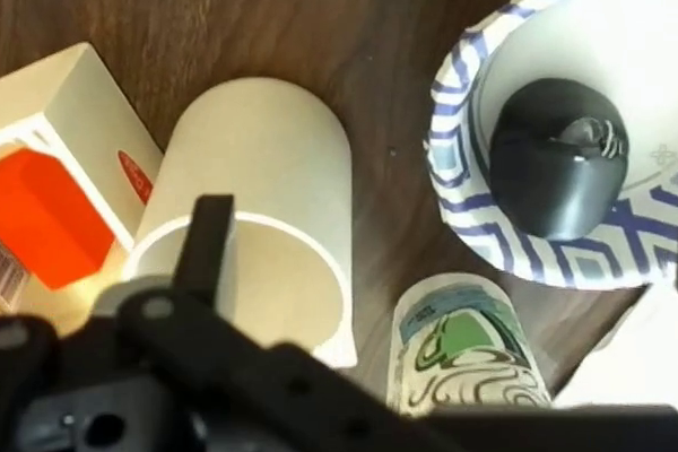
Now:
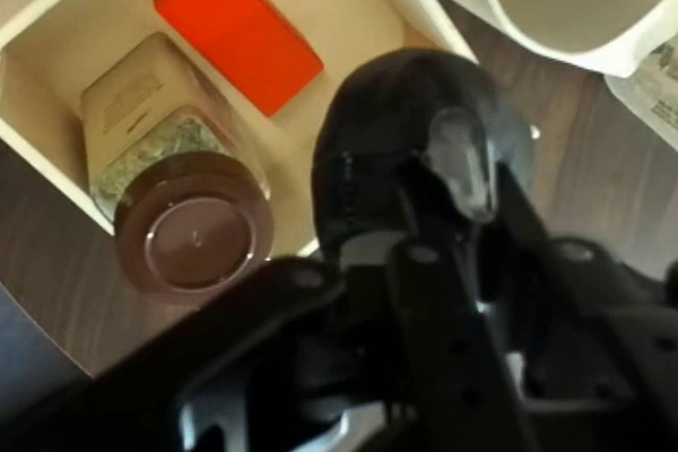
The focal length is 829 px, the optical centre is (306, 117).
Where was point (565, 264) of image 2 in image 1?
on the gripper
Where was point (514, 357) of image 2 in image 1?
on the gripper
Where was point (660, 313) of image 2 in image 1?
on the gripper
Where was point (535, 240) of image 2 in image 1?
on the gripper
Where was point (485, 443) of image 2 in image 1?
on the gripper
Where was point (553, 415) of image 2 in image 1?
on the gripper
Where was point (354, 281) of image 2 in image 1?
on the gripper
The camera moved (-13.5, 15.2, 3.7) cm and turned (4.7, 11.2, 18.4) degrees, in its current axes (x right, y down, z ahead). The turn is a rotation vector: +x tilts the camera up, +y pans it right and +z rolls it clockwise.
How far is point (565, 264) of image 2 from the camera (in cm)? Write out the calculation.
In image 1: it moves with the camera, so can't triangulate
Estimated depth ~ 12.3 cm
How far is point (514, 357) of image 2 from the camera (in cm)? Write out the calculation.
In image 1: it moves with the camera, so can't triangulate
Estimated depth ~ 13.5 cm
